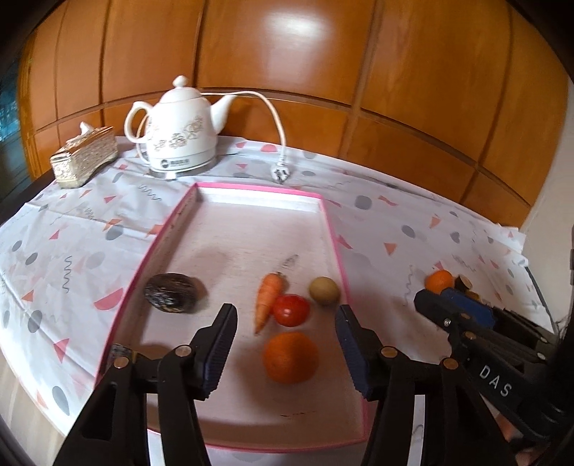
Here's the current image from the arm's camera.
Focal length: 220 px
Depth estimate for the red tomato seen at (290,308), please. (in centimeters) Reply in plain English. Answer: From the viewpoint of this photo, the red tomato seen at (290,308) is 17.3 centimeters away.
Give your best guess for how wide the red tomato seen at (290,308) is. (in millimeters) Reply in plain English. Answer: Side to side, the width of the red tomato seen at (290,308) is about 30 millimeters.
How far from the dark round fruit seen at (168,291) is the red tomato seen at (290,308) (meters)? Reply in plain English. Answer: The Euclidean distance from the red tomato seen at (290,308) to the dark round fruit seen at (168,291) measures 0.098 meters.
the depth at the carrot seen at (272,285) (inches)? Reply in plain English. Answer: The carrot seen at (272,285) appears at a camera distance of 7.5 inches.
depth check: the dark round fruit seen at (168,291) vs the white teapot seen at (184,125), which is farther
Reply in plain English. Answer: Ranking the dark round fruit seen at (168,291) and the white teapot seen at (184,125) by depth, the farther comes out as the white teapot.
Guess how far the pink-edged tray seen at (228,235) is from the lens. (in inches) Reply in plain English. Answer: In camera coordinates, the pink-edged tray seen at (228,235) has a depth of 10.3 inches.
